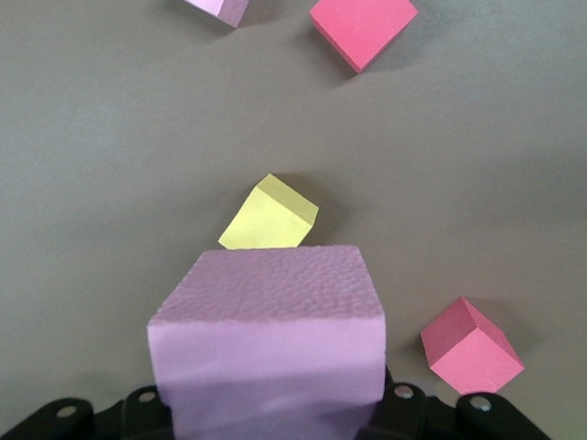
**Looking at the picture, what's the actual width of the lilac-pink block at pixel column 266, row 331? No need to be exact.**
58 mm

**Compare the depth of the yellow block at pixel column 275, row 217 and the lilac-pink block at pixel column 266, row 331; which is closer to the camera?**
the lilac-pink block

**So how far is the pink block at pixel column 470, row 352 from the lilac-pink block at pixel column 266, row 331? No need to be exact.**
327 mm

